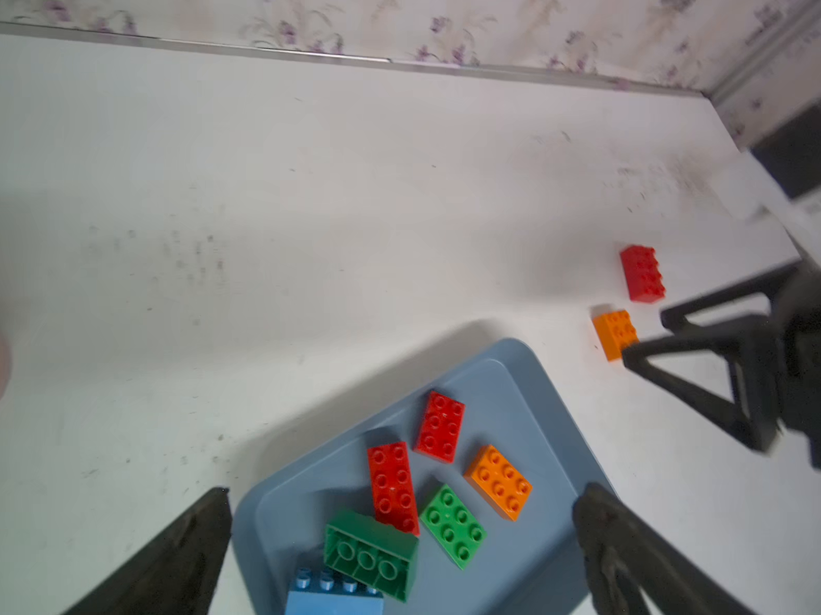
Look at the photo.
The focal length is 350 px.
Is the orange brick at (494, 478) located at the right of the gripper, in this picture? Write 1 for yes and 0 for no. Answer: 1
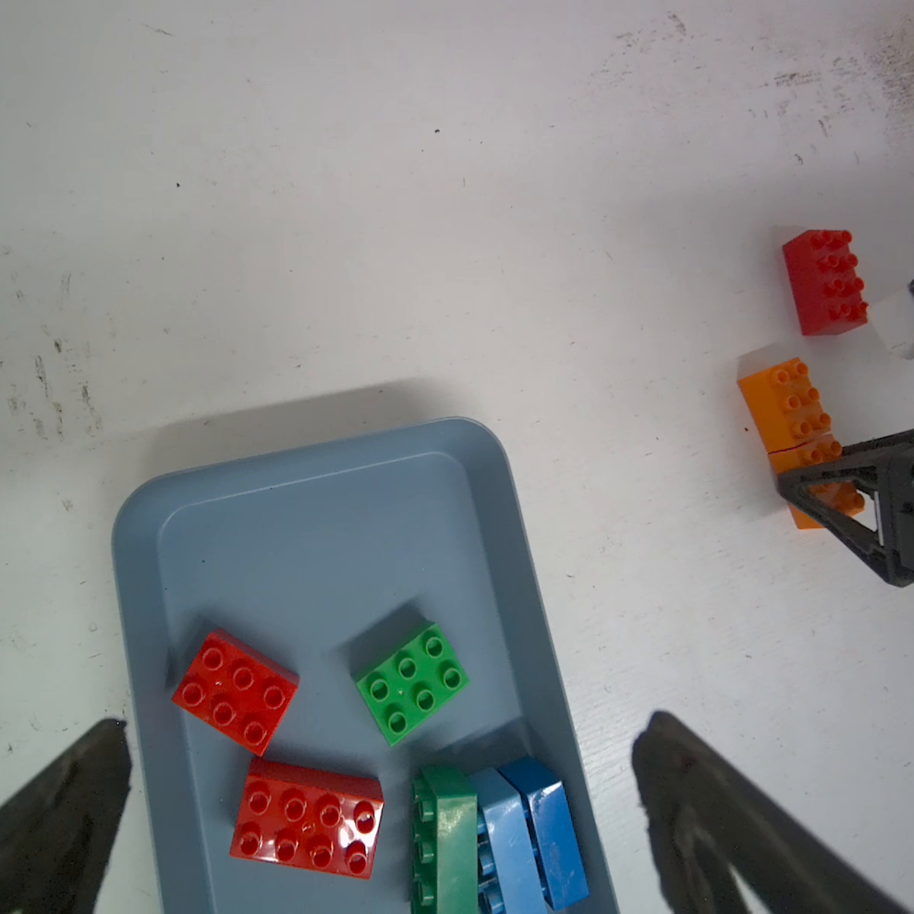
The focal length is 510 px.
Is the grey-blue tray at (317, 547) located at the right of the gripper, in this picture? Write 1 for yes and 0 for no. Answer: 0
